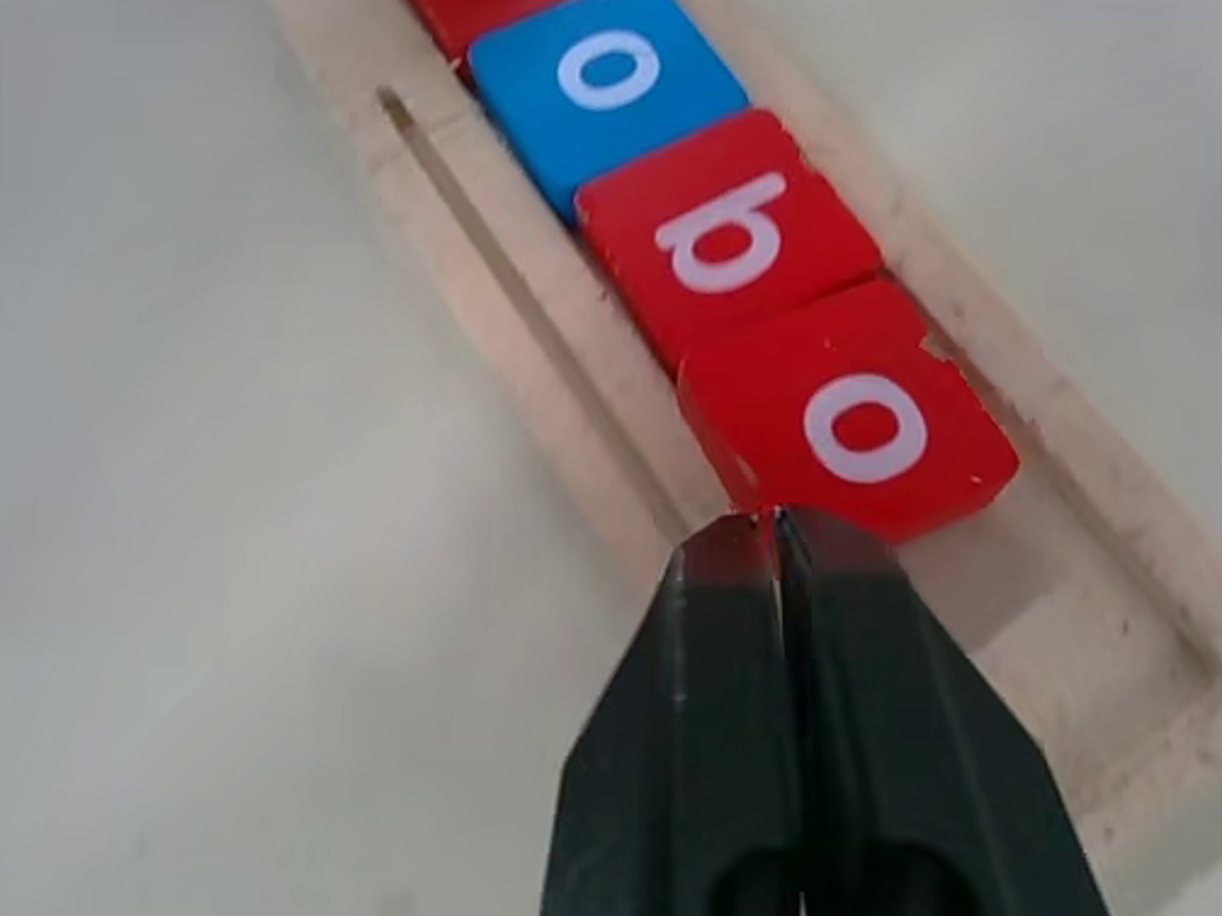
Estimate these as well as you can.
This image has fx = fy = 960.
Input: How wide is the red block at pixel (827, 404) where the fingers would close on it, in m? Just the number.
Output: 0.031
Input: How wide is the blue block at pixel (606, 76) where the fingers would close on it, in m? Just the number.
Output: 0.032
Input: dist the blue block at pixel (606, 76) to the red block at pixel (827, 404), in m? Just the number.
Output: 0.063
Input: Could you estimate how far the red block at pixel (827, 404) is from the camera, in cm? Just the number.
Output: 11.4
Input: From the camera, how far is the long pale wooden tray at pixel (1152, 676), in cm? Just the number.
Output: 11.1
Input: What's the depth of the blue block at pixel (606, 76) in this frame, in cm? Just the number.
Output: 13.9
